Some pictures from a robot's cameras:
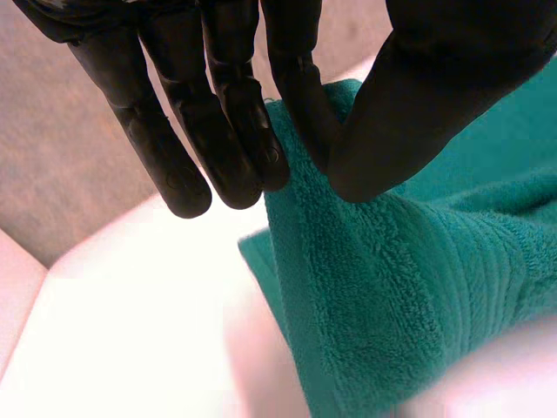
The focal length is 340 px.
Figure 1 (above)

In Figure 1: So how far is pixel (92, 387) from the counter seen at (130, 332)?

6.0 cm

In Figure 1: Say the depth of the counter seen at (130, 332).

36.5 cm

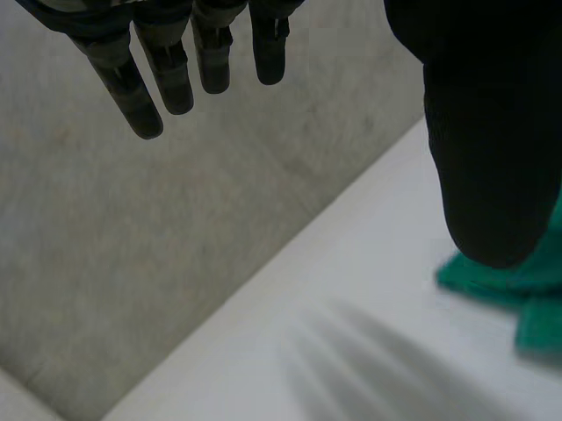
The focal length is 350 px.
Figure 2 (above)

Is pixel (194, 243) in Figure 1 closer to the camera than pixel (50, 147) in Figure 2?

yes

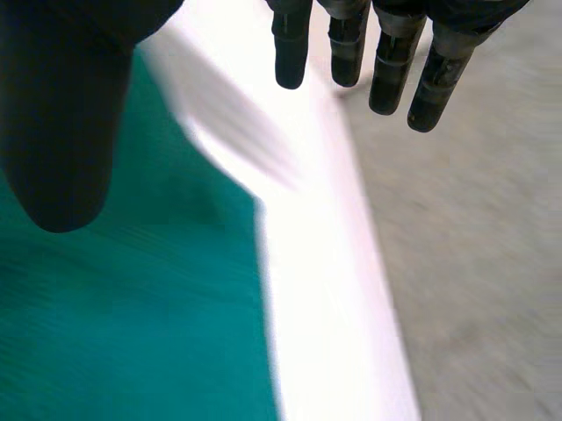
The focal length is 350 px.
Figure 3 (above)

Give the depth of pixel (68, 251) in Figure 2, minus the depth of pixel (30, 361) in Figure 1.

16.2 cm

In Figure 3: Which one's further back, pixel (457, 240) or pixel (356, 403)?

pixel (457, 240)

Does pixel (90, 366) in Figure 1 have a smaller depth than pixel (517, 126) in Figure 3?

yes

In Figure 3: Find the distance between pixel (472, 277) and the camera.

57.0 cm

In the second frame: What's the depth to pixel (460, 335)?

26.0 cm

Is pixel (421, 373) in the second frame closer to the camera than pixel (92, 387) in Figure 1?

yes

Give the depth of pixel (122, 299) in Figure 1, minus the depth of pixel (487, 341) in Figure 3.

-9.8 cm

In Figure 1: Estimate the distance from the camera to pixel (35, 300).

55.3 cm

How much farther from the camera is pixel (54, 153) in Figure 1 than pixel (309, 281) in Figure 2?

11.6 cm

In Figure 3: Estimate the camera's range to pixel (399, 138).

74.1 cm

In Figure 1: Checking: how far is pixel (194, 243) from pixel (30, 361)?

24.1 cm

